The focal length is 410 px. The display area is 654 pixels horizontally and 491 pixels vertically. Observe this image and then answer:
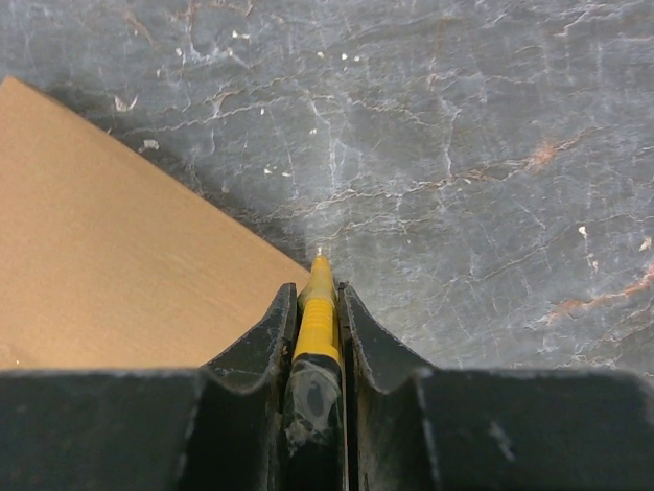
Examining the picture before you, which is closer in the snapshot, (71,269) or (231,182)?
(71,269)

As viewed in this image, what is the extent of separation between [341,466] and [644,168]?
286 mm

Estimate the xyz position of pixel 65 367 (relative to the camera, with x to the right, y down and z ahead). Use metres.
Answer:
(-0.126, 0.059, 0.194)

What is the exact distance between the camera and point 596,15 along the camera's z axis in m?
0.244

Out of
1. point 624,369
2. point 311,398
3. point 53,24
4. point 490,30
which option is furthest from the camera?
point 624,369

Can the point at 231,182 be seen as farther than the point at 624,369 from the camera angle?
No

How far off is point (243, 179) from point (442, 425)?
8.29 inches

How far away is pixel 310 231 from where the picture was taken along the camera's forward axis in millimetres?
237

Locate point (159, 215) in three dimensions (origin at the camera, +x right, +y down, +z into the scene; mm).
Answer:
(-80, -14, 193)

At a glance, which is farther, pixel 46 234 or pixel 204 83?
pixel 204 83

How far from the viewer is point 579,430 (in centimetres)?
3.1

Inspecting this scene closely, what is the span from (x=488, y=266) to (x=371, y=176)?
0.094m

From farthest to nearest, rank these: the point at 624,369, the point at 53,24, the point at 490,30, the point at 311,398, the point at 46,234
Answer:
the point at 624,369, the point at 490,30, the point at 53,24, the point at 46,234, the point at 311,398

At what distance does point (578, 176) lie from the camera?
255mm

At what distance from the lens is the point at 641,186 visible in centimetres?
26.2

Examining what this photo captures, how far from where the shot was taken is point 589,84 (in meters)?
0.249

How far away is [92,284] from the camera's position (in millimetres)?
192

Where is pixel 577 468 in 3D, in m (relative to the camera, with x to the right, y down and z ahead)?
(0.018, 0.016, 0.029)

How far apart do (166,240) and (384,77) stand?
14.9 centimetres

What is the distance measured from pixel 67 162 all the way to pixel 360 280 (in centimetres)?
16.3

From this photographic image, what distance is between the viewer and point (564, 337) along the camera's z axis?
268 mm

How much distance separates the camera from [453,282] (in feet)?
0.830

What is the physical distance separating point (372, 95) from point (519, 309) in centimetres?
16.2
